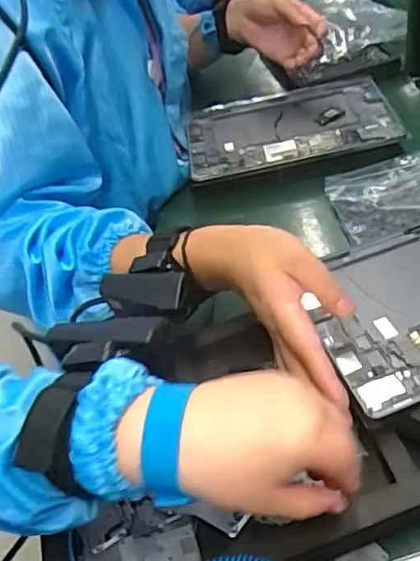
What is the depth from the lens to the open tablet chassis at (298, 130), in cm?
73.0
